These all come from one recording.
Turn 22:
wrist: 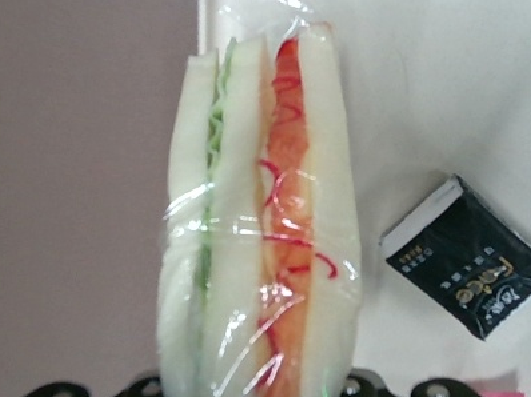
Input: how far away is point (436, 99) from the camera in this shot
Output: 0.239 meters or so.
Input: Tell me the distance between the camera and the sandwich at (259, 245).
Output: Somewhere near 0.121 meters.
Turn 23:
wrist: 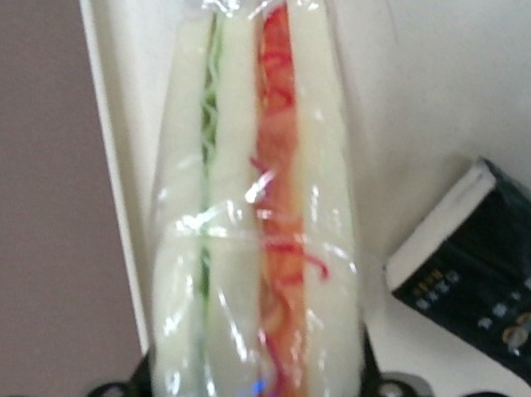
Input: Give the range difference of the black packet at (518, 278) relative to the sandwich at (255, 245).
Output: Close to 0.037 meters.
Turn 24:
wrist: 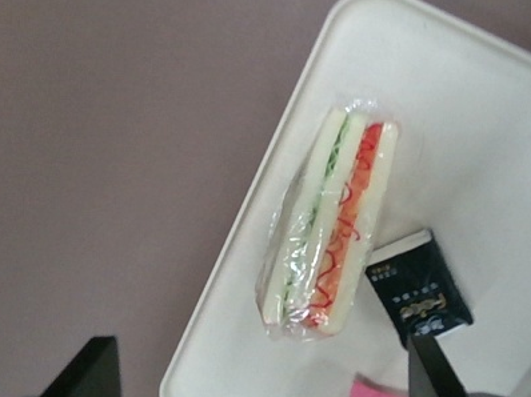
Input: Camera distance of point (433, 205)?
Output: The camera is 0.353 meters from point (433, 205).
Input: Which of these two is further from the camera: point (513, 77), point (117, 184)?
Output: Point (117, 184) sits farther back.
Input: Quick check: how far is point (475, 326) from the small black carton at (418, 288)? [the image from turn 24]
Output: Just about 0.072 meters.
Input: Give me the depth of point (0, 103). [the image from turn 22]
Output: Somewhere near 0.261 meters.
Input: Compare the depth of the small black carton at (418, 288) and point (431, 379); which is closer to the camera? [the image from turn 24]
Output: That would be point (431, 379).
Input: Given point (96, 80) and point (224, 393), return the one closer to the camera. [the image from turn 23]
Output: Point (224, 393) is closest.
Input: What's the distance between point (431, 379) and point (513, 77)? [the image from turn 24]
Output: That's roughly 0.263 meters.
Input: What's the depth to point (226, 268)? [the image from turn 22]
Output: Around 0.119 meters.
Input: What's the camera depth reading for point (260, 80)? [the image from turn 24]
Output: Approximately 0.347 meters.
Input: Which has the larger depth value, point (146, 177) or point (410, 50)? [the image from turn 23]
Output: It's point (146, 177).
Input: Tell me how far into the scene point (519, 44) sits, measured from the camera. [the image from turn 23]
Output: Looks like 0.157 meters.
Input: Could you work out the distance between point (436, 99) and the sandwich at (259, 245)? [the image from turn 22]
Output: Somewhere around 0.155 meters.
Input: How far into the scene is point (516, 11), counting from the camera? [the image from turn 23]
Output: Around 0.153 meters.
